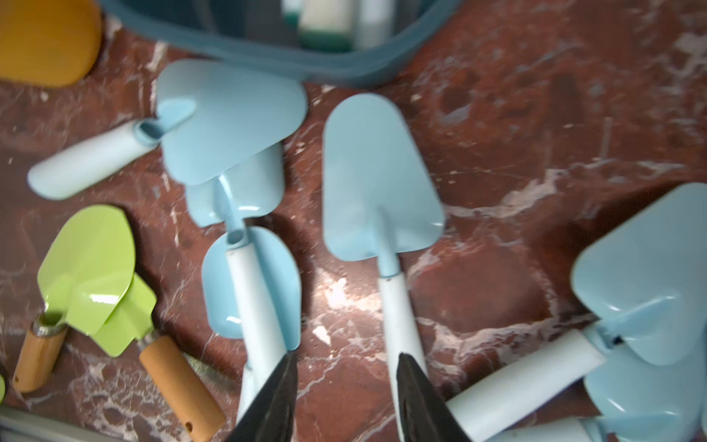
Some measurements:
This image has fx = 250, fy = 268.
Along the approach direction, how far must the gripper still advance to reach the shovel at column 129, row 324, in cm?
8.3 cm.
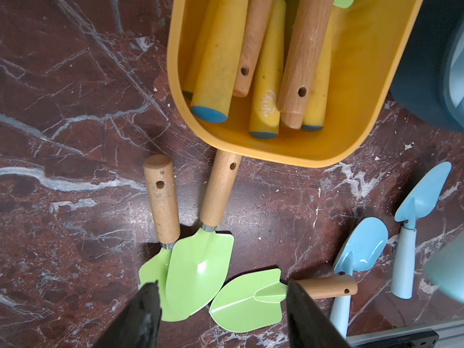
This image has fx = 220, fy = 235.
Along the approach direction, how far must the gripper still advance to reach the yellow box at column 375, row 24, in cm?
14.9 cm.
